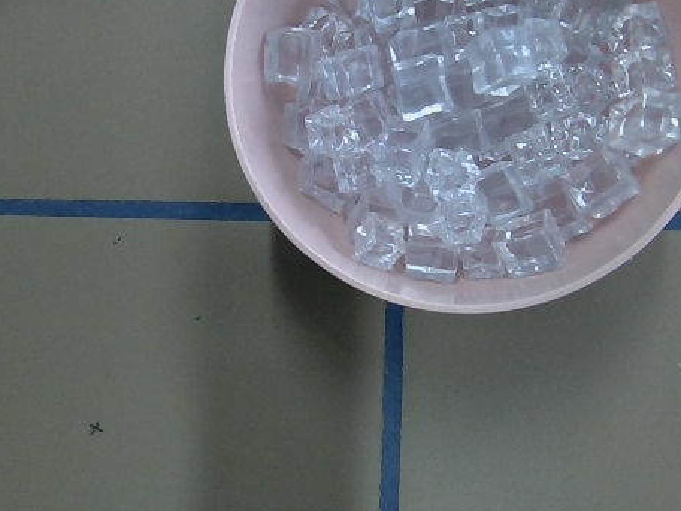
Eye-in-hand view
How far is the spot at pixel (429, 272) from me, looking through this camera? -> 323mm
Pick the farther one: the spot at pixel (124, 481) or the spot at pixel (508, 26). -> the spot at pixel (124, 481)
How far is the spot at pixel (639, 496) from where the picture was taken? -> 361mm
What's the distance from my viewpoint to the spot at pixel (142, 375)? -> 392mm
Give the 3D distance separating the spot at pixel (508, 26) and the spot at pixel (680, 70). -> 76mm
How far off is the spot at pixel (318, 3) from whoever took this picture? -> 335mm
the camera and the spot at pixel (680, 70) less than 400mm apart? (Y/N) -> Y
